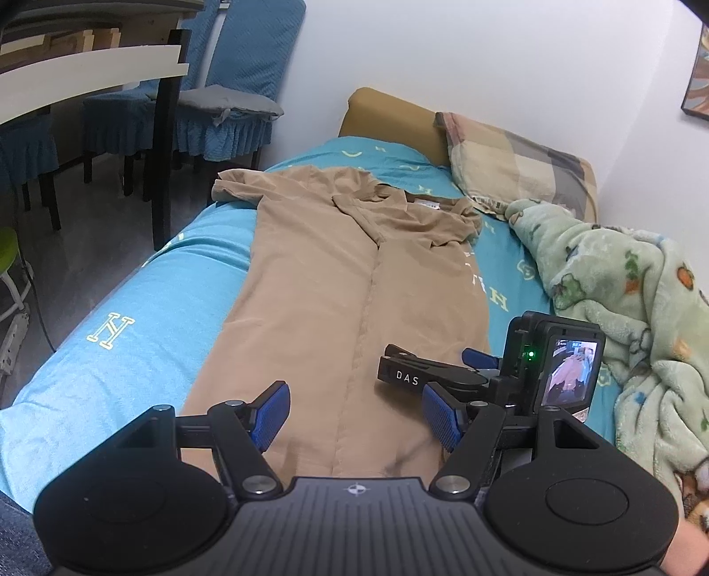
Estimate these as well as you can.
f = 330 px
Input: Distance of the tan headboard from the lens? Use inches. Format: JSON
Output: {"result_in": 40.9}
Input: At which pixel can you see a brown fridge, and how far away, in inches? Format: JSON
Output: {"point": null, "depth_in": null}
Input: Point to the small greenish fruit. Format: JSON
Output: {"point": null}
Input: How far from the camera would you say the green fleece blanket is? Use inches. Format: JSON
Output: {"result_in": 18.1}
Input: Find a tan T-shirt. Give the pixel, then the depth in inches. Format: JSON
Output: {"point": [336, 275], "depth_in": 15.9}
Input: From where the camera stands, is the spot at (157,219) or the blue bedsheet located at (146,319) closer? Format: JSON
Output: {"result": "blue bedsheet located at (146,319)"}
